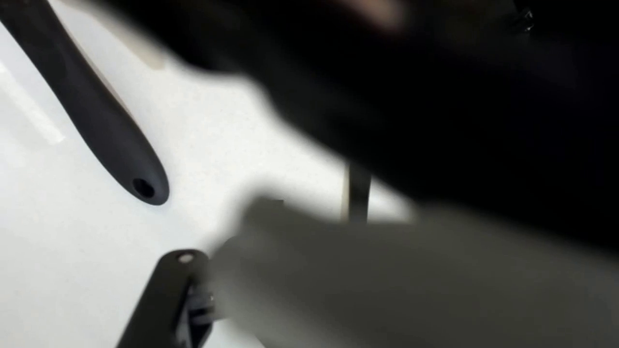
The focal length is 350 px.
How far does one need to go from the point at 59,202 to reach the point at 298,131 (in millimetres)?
160

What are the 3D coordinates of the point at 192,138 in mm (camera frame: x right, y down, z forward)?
(-71, -22, 212)

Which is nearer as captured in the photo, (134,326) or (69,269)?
(134,326)

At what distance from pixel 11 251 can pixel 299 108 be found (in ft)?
0.71

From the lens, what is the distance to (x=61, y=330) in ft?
0.83

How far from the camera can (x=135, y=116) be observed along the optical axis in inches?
8.22

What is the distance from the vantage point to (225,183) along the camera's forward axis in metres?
0.22

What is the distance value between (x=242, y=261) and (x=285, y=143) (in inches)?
4.42

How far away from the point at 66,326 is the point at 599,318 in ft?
1.01

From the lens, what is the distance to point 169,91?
20.5 centimetres

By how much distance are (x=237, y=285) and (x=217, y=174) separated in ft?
0.38

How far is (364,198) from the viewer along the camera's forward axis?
0.21m

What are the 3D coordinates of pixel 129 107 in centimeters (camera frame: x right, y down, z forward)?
(-10.6, -4.0, 20.7)

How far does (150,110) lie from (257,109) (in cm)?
6.3

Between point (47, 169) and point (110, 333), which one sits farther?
point (110, 333)

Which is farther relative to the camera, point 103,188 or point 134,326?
point 103,188

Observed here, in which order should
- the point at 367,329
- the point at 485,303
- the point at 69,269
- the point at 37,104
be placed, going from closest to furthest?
the point at 367,329 → the point at 485,303 → the point at 37,104 → the point at 69,269

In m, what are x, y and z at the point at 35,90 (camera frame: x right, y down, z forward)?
(-0.161, -0.050, 0.207)

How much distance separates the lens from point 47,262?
23.9 centimetres

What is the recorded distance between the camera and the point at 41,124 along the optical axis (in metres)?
0.21

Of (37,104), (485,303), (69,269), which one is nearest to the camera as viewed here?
(485,303)

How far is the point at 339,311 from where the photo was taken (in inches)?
3.13

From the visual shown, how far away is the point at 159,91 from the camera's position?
20.5 centimetres
